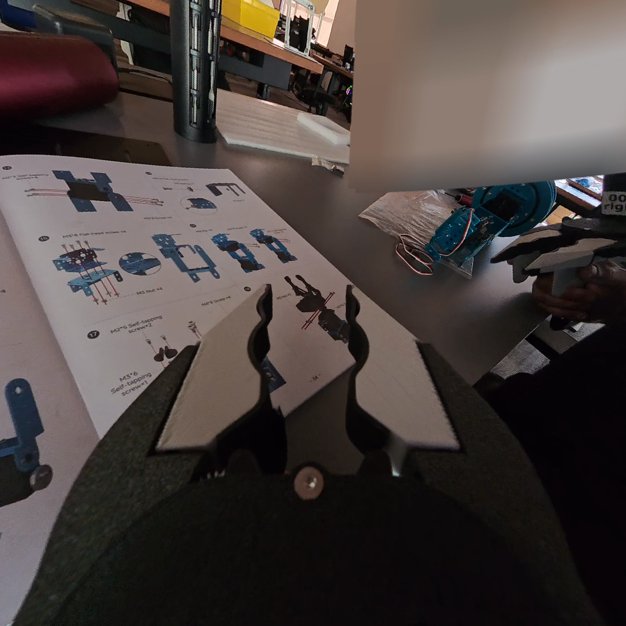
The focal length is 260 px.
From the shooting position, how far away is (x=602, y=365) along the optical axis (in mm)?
246

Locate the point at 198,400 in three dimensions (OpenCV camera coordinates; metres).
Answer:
(-0.032, 0.024, 0.072)

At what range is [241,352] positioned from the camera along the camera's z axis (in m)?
0.088

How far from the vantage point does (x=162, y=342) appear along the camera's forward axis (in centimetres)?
14.9

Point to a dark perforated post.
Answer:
[194,67]

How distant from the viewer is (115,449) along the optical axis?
6.1 centimetres

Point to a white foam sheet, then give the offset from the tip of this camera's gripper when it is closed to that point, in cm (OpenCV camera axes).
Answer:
[271,125], offset (-8.1, -34.9, 35.6)

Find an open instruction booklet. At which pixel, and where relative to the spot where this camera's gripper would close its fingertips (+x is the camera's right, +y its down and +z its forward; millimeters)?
[142, 257], offset (-121, -25, 33)

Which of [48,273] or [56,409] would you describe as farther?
[48,273]

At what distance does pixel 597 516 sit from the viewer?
177 mm

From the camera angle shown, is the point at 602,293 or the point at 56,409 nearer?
the point at 56,409

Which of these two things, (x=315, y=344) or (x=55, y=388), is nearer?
(x=55, y=388)

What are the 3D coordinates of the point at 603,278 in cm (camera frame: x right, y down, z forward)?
(32.6, -3.8, 29.5)

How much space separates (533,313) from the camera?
347 mm

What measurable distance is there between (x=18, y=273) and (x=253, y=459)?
7.24 inches

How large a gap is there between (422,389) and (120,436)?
0.261 feet

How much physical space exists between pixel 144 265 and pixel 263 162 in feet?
0.926

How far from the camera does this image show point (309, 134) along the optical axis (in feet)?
1.827

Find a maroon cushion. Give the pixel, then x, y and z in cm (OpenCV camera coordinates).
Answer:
[51, 74], at (-24.6, -22.4, 24.7)

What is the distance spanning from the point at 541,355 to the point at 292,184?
1976mm

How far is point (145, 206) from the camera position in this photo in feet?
0.739

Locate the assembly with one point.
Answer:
[474, 233]
